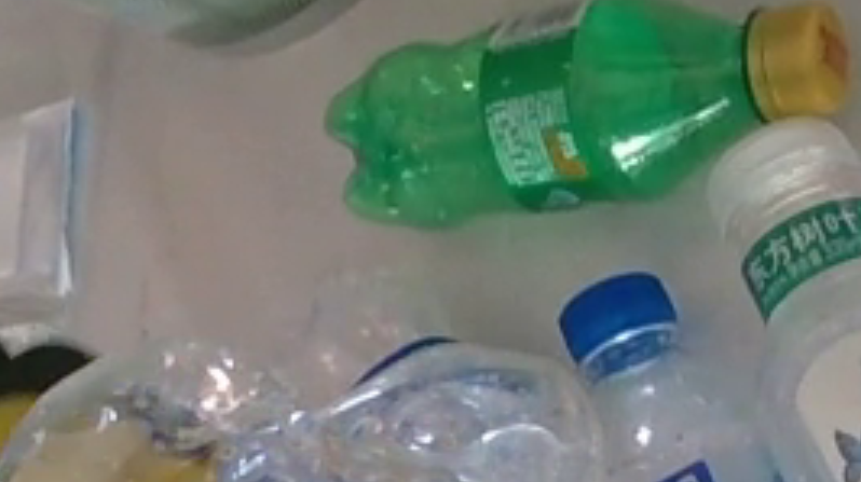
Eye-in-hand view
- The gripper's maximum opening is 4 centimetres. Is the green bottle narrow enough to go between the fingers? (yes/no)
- no
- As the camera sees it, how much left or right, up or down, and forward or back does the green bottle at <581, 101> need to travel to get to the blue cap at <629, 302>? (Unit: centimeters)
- 1.5 centimetres to the right; 5.5 centimetres down; 0.5 centimetres forward
